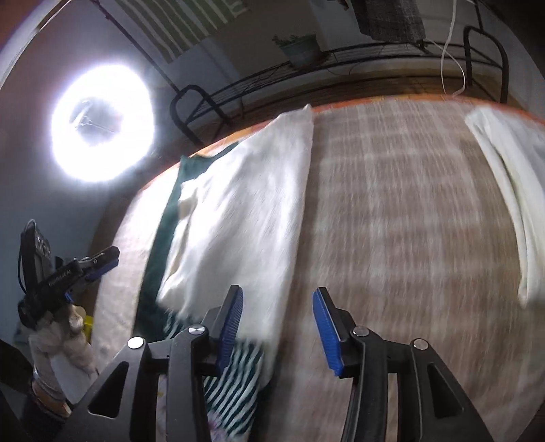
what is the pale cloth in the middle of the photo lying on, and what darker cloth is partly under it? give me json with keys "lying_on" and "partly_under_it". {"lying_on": "light brown covered surface", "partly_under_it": "dark green striped cloth"}
Distance of the cream cloth at pixel column 245, row 211 from the lens? 213 mm
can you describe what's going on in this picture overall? a gripper with dark fingers is pointed at a brownish covered surface with a pale cloth and a dark green striped one spread out on it. another robotic arm or gripper shows at the left edge, near a bright round glare. at the back there's a dark metal frame, and more white fabric sits on the right.
Which is more close to camera, pixel column 419, row 107 or pixel column 153, row 118? pixel column 419, row 107
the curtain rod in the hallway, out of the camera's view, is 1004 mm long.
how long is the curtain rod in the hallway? the curtain rod in the hallway is 1004 mm long.
Which is the far one, pixel column 121, row 137 or pixel column 304, row 139? pixel column 121, row 137
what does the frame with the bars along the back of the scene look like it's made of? it looks like it's made of dark metal.
Estimate depth: pixel column 158, row 76. 692 mm
